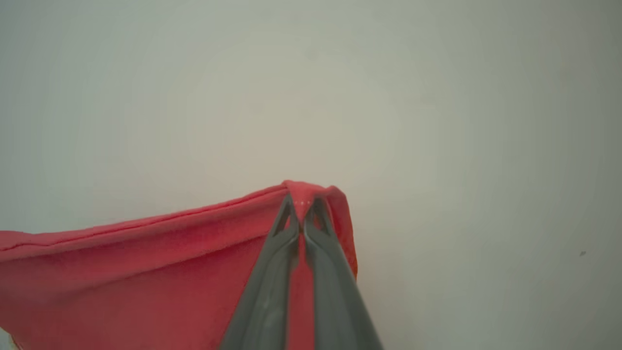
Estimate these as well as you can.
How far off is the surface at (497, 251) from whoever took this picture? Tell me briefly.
The camera is 0.272 meters from the surface at (497, 251).
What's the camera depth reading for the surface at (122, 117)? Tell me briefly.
Its depth is about 0.404 meters.
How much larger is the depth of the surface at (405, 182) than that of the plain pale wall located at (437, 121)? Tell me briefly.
Around 0.041 meters, I think.
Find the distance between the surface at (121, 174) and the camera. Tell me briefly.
It's roughly 0.404 meters from the lens.
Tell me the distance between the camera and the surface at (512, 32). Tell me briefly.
About 0.212 meters.
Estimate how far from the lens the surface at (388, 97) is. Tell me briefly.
Around 0.265 meters.
